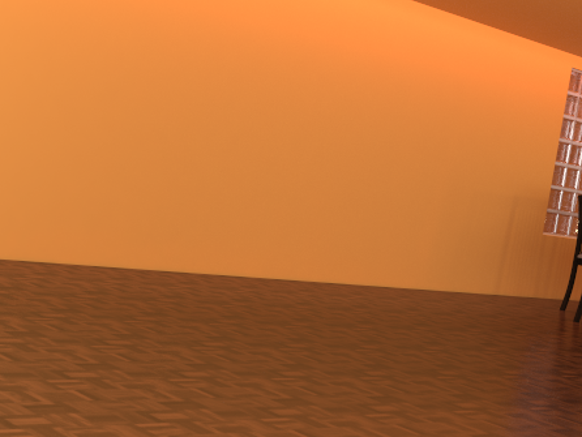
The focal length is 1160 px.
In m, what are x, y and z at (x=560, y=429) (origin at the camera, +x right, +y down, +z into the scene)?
(0.87, 0.68, 3.76)

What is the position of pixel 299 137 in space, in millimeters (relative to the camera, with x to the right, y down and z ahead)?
(49, -471, 6706)

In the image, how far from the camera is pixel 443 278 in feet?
25.6

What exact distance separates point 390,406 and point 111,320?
1.21 m

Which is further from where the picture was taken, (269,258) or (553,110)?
(553,110)

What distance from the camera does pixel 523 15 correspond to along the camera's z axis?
251 inches

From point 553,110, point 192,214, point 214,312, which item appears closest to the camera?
point 214,312

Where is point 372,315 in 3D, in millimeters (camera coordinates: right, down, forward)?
(411, 485, 5868)

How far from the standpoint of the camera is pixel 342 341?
483 centimetres

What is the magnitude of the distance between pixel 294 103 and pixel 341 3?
679 mm

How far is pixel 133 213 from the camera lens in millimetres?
5988

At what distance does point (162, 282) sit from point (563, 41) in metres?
3.08

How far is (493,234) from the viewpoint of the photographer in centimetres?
812

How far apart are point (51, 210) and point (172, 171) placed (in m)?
0.75

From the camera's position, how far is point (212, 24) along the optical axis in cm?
614

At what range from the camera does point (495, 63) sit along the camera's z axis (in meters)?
7.84

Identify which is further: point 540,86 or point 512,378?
point 540,86

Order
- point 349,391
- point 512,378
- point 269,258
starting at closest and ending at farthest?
point 349,391 < point 512,378 < point 269,258

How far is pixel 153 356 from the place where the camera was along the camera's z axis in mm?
3781

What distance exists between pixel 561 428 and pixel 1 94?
300cm

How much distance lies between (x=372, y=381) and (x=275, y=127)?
2785mm

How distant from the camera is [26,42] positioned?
17.7 ft

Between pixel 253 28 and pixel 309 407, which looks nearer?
pixel 309 407
